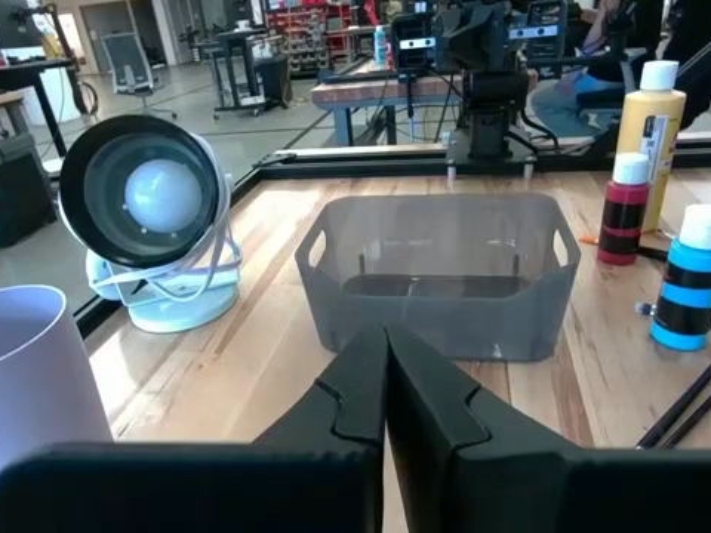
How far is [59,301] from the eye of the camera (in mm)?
230

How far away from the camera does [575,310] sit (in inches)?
15.66

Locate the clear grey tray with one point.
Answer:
(440, 289)

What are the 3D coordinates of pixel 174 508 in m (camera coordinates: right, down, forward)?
(-0.013, 0.018, 0.035)

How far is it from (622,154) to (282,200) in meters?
0.454

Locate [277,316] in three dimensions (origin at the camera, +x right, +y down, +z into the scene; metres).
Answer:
(-0.071, 0.045, 0.432)

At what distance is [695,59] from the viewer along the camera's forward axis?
24.47 inches

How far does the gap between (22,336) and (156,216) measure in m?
0.146

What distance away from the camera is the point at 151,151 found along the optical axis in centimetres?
36.5

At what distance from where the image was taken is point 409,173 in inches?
30.70

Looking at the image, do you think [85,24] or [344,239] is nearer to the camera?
[344,239]

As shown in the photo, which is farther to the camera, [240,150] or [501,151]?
[240,150]

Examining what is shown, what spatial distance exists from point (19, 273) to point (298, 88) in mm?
2901

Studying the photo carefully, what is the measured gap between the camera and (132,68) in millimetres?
3854

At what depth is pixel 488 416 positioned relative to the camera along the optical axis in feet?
0.214

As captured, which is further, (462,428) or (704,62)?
(704,62)

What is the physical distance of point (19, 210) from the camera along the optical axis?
315.2 cm

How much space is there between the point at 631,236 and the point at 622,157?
0.240 ft
